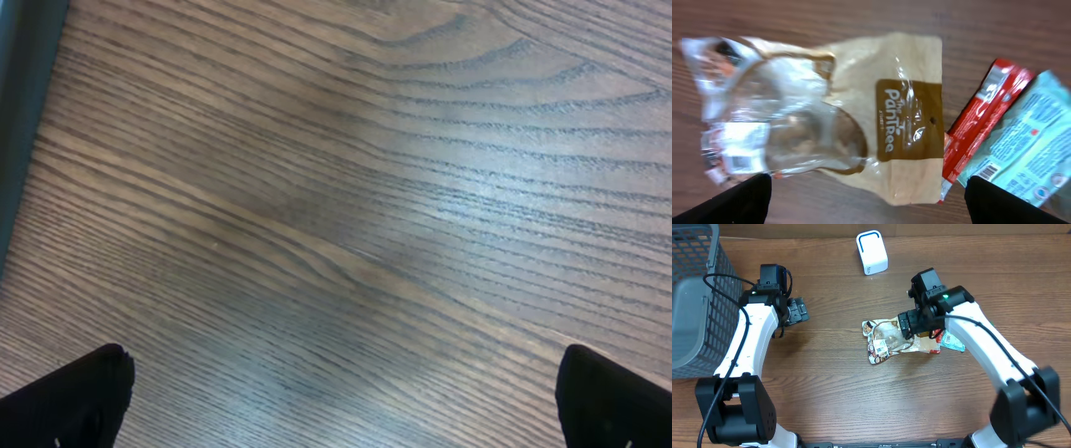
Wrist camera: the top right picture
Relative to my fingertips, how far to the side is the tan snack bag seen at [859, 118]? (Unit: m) left by 0.009
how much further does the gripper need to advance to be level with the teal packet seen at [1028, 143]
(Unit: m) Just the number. 0.081
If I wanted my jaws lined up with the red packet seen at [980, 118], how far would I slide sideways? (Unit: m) right by 0.104
